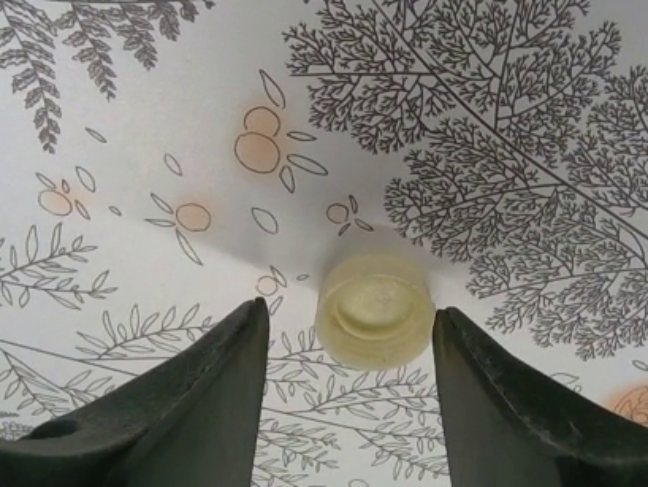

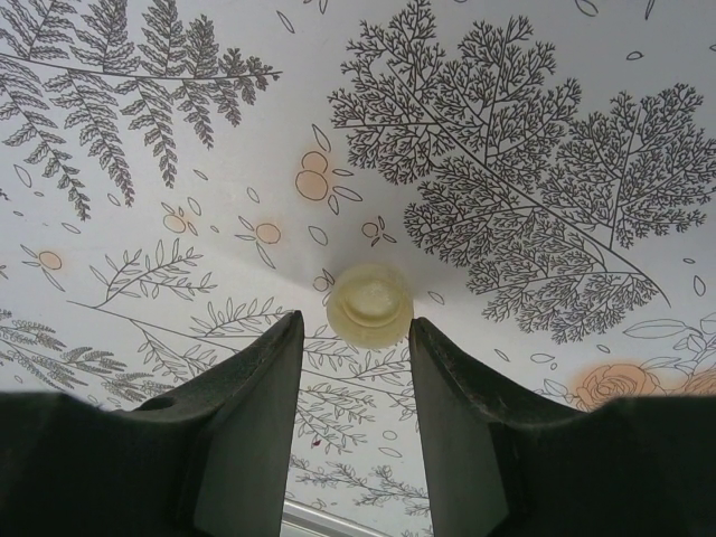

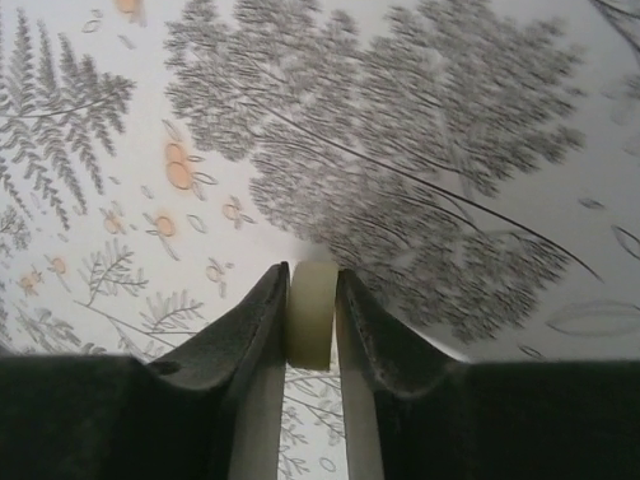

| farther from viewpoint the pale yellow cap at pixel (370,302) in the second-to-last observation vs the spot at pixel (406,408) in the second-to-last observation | the spot at pixel (406,408) in the second-to-last observation |
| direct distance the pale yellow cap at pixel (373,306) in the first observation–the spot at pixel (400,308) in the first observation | 0.007 metres |
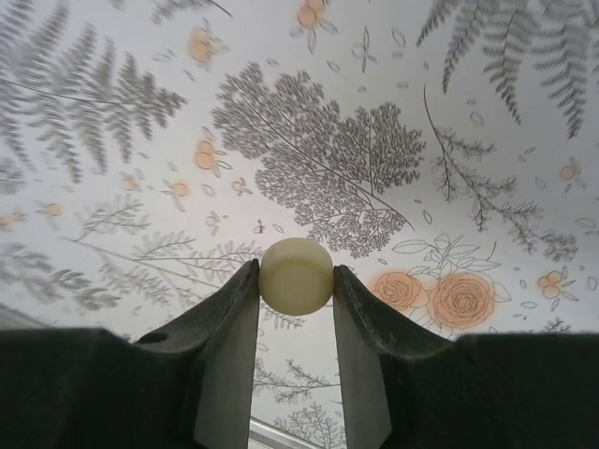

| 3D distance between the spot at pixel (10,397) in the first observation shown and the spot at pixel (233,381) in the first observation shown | 0.115 metres |
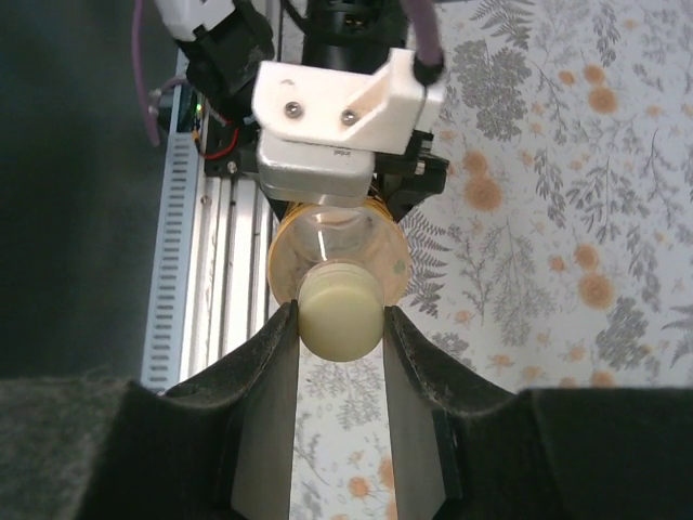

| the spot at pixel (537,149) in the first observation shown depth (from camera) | 0.143 metres |
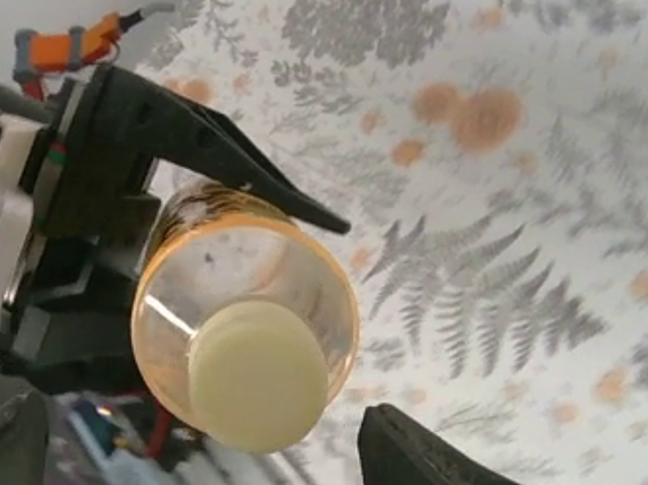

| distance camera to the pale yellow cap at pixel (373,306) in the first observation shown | 0.159 metres |
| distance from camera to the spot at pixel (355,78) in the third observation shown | 0.125 metres |
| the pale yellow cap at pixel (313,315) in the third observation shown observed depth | 0.135 metres |
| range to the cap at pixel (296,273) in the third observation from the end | 0.136 metres |
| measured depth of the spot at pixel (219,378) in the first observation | 0.099 metres |
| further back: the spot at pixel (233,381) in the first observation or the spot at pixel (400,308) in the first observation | the spot at pixel (400,308) in the first observation |
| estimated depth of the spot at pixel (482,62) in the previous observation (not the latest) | 0.572 metres |
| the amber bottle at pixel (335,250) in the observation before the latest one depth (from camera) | 0.171 metres |
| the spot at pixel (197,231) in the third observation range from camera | 0.179 metres |
